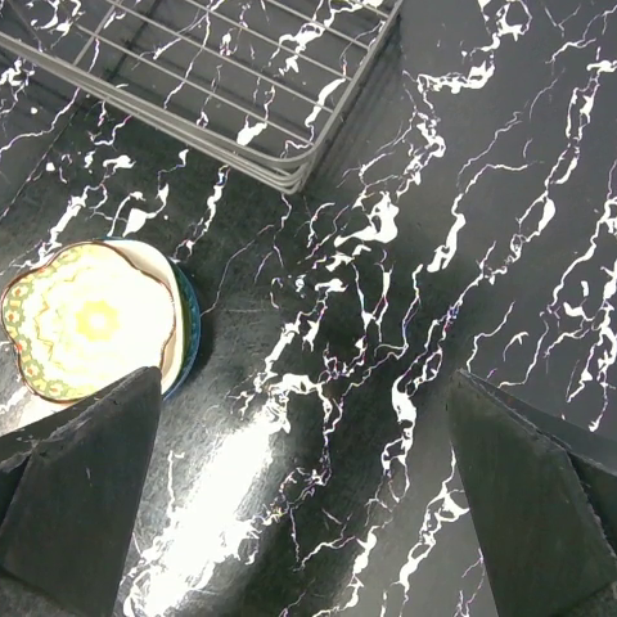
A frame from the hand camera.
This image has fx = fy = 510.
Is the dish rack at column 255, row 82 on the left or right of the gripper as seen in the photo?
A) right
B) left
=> B
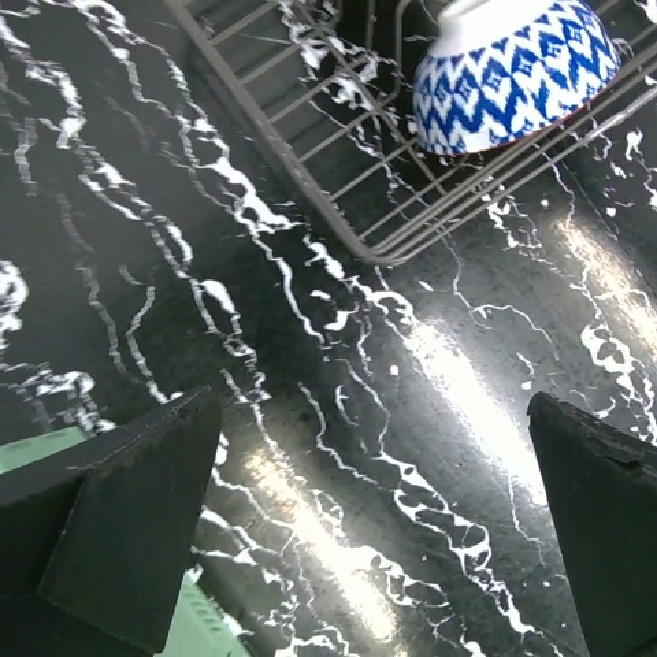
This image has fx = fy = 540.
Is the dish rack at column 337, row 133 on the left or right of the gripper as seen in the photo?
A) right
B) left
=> B
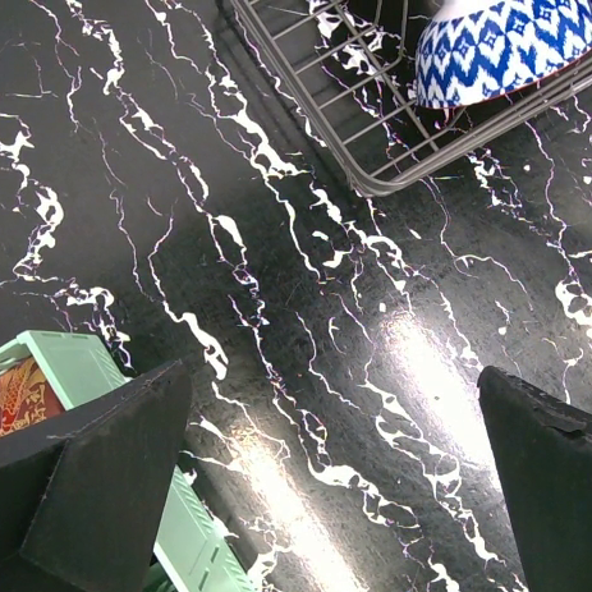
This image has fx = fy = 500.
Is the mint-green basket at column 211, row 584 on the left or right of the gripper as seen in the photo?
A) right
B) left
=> B
